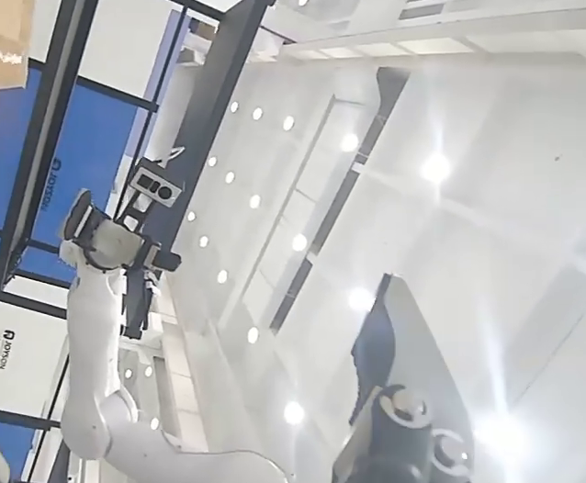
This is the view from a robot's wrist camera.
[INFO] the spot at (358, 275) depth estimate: 18.3 ft
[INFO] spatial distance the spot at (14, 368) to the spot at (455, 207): 14.2 ft
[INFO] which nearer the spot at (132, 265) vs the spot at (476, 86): the spot at (132, 265)
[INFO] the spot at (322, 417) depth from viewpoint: 17.6 ft
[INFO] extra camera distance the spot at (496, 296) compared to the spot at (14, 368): 3.0 ft
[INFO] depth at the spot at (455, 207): 15.4 ft
